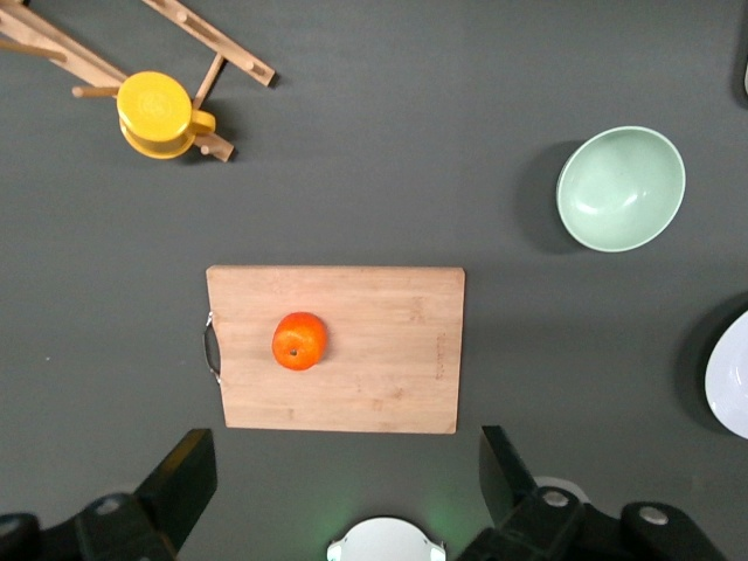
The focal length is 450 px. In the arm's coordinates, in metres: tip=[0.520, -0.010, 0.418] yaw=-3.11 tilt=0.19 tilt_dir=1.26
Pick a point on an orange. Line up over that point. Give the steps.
Orange: at (299, 338)
Spot straight below the gripper: (390, 243)
Error right in the picture: about -0.109 m
Error up in the picture: about -0.102 m
Picture right, in the arm's axes = (cos(yaw), sin(yaw)) = (cos(-3.11), sin(-3.11)) = (-1.000, -0.032)
Picture up, in the arm's axes = (-sin(yaw), cos(yaw)) = (0.032, -1.000)
Move = error right * picture right + error up * picture up = -0.109 * (-1.000, -0.032) + (-0.102) * (0.032, -1.000) = (0.106, 0.105) m
Goal = tip + move = (0.520, -0.010) + (0.106, 0.105) = (0.626, 0.095) m
Distance to move = sqrt(0.106^2 + 0.105^2) = 0.149 m
Lined up to begin with (within 0.02 m)? 0.149 >= 0.02, so no
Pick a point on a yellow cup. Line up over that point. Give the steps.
Yellow cup: at (159, 122)
Spot straight below the gripper: (390, 243)
Error right in the picture: about -0.222 m
Error up in the picture: about 0.145 m
Picture right, in the arm's axes = (cos(yaw), sin(yaw)) = (cos(-3.11), sin(-3.11)) = (-1.000, -0.032)
Picture up, in the arm's axes = (-sin(yaw), cos(yaw)) = (0.032, -1.000)
Move = error right * picture right + error up * picture up = -0.222 * (-1.000, -0.032) + 0.145 * (0.032, -1.000) = (0.227, -0.138) m
Goal = tip + move = (0.520, -0.010) + (0.227, -0.138) = (0.747, -0.148) m
Distance to move = sqrt(0.227^2 + (-0.138)^2) = 0.266 m
Lined up to begin with (within 0.02 m)? 0.266 >= 0.02, so no
